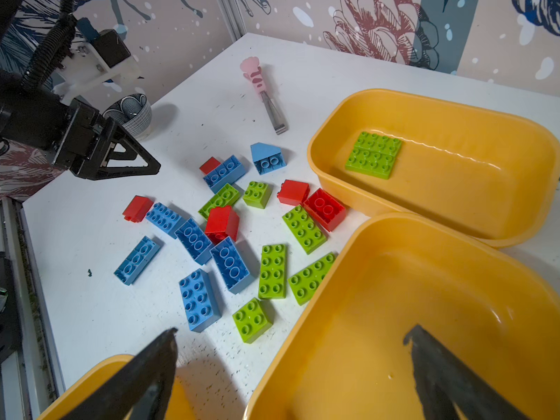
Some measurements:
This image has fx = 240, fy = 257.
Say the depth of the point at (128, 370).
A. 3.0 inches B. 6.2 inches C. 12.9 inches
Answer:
A
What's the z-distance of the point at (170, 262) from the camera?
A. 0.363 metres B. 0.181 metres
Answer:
A
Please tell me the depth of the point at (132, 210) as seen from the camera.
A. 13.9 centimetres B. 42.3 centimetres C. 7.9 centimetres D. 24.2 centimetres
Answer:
B
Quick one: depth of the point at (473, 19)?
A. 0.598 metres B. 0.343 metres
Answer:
B
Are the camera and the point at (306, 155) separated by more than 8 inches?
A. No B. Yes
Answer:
B
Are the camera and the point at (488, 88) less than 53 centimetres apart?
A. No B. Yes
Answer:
B
